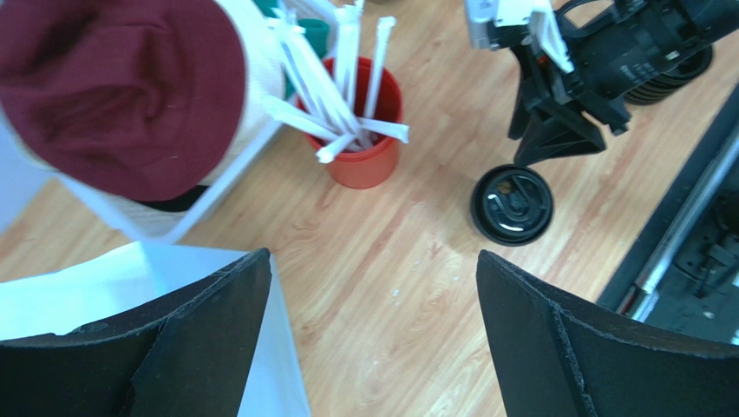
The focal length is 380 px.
Input: How far does the hand have to reach forward to get level with the cup at x=360, y=169?
Output: Around 219 mm
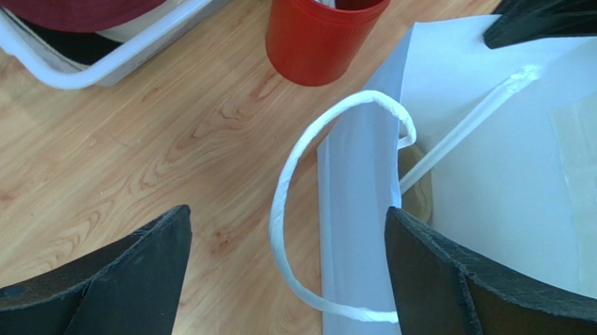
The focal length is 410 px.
Input: How far does the hand have to reach forward to get level with the white bag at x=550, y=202?
Output: Around 75 mm
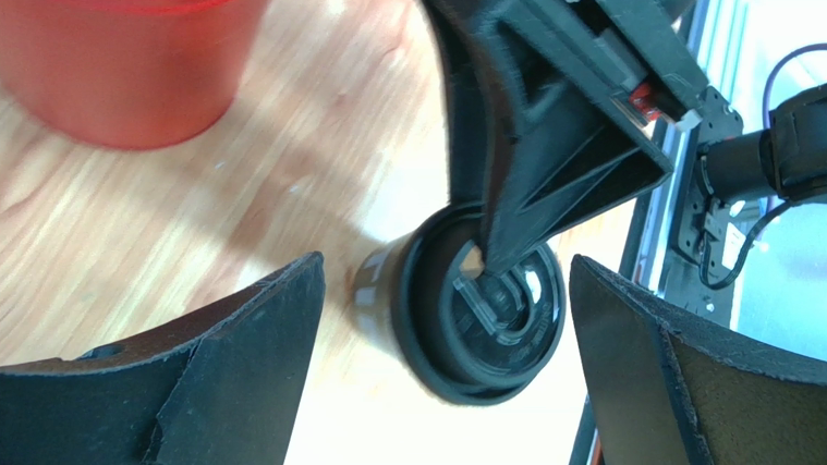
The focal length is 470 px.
Input: How far does the hand have to reach forward to get level with the red cup?
Output: Around 41 mm
